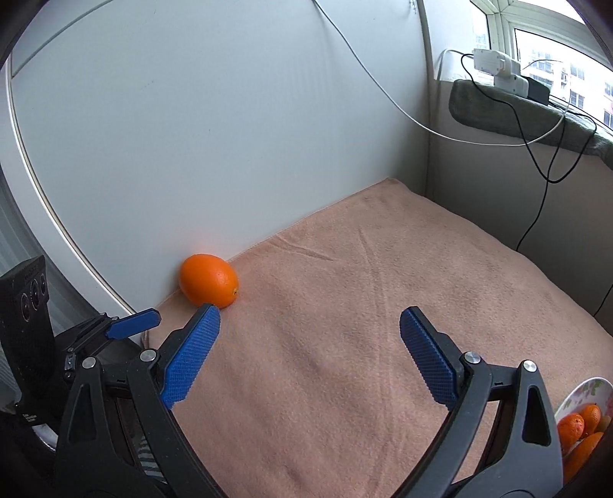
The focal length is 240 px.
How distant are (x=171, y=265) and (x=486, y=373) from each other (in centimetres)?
32.1

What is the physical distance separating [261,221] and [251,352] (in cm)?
17.2

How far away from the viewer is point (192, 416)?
165 millimetres

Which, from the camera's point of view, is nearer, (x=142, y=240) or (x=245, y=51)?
(x=245, y=51)

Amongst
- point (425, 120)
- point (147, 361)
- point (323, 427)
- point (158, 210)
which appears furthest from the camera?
point (425, 120)

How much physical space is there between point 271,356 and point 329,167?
0.260 metres

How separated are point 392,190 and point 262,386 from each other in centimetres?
34.8

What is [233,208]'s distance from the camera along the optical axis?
11.12 inches

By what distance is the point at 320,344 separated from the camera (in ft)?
0.700

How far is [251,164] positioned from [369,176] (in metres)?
0.211

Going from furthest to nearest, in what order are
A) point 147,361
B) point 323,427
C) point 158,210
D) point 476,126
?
point 476,126 → point 158,210 → point 323,427 → point 147,361

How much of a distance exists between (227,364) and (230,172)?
0.698 ft

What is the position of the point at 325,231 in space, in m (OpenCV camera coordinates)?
(0.024, -0.015, 0.335)

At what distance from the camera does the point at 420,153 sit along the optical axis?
0.435 meters

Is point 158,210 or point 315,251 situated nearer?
point 158,210

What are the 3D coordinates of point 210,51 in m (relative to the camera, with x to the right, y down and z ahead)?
(-0.101, -0.196, 0.167)

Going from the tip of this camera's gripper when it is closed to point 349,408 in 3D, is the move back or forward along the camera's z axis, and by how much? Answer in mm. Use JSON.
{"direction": "forward", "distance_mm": 31}

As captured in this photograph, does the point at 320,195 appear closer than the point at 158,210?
No

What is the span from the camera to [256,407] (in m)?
0.170

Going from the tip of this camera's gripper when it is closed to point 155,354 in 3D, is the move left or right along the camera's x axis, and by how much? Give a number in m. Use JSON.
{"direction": "left", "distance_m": 0.057}

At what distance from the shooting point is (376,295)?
24.3cm

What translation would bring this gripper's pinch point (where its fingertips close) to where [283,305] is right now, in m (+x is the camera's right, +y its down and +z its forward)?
(-0.028, 0.035, 0.126)

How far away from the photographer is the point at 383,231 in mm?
316

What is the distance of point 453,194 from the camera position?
43.4 centimetres

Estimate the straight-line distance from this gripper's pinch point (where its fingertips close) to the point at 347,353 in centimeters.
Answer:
10.5

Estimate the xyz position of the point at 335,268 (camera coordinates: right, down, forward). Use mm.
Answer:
(33, 32, 283)

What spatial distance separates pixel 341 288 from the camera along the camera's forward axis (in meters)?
0.259
